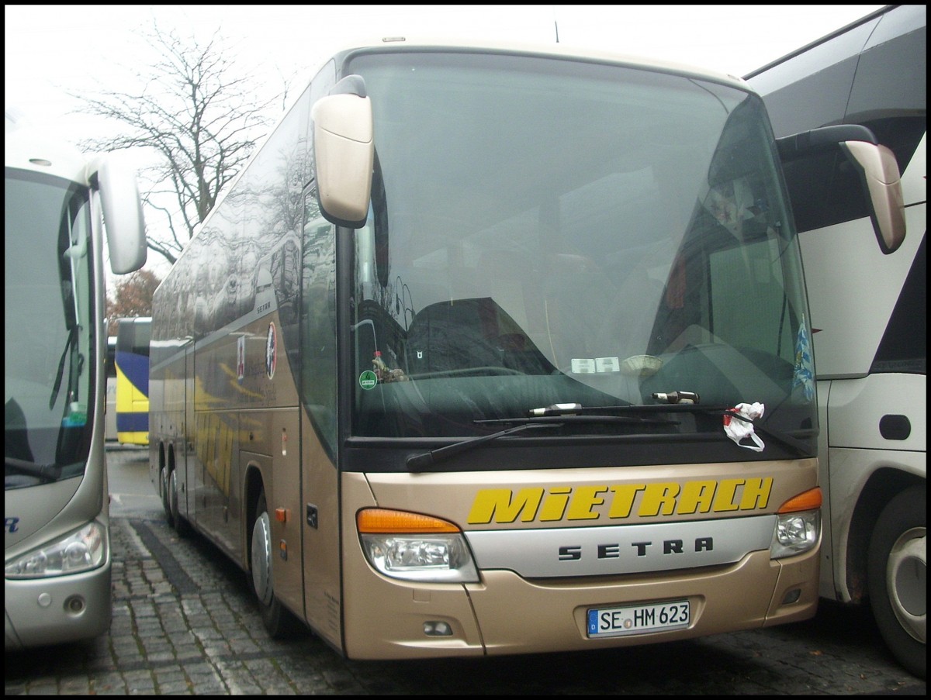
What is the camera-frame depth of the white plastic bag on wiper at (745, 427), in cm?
472.7
